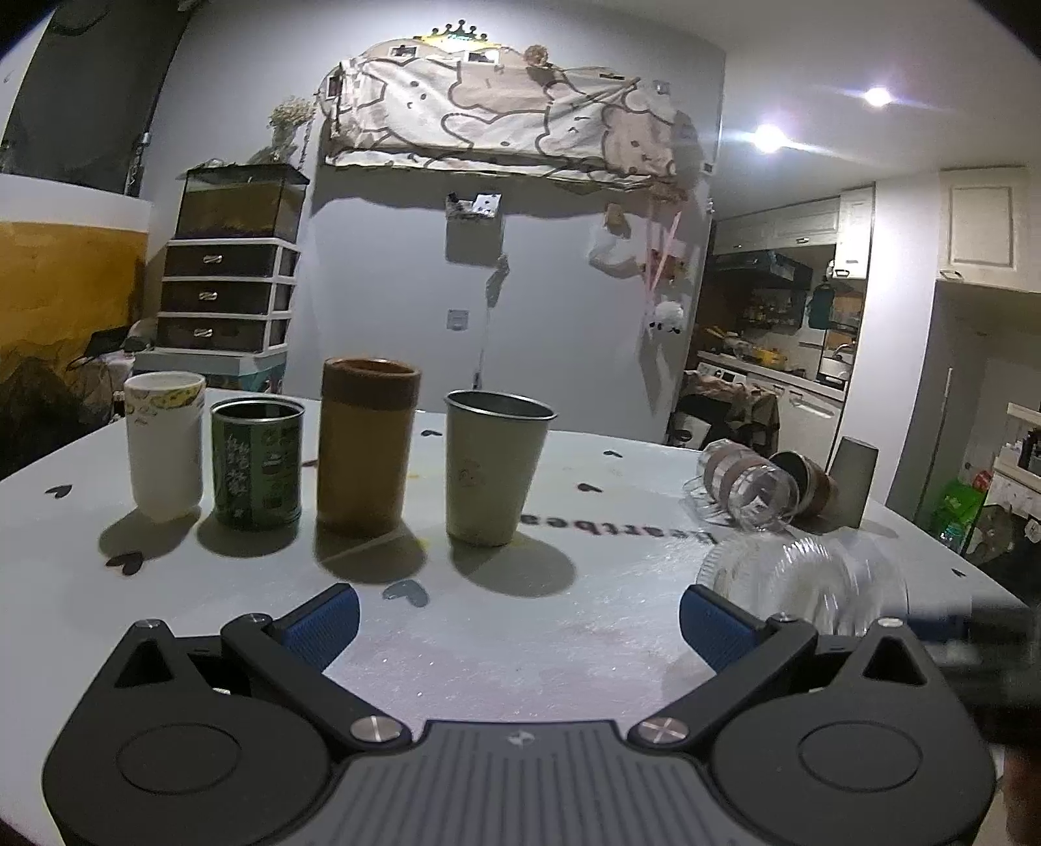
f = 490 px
If the box drawn around the white cup at pixel (164, 403) is expanded until it covers the tall brown cylindrical cup at pixel (370, 397) too, which vertical edge of the box stays where it was, the left or right one?
A: left
B: right
A: left
If this photo were rotated 180 degrees, would the white cup at pixel (164, 403) end up right of centre?
A: yes
B: no
A: yes
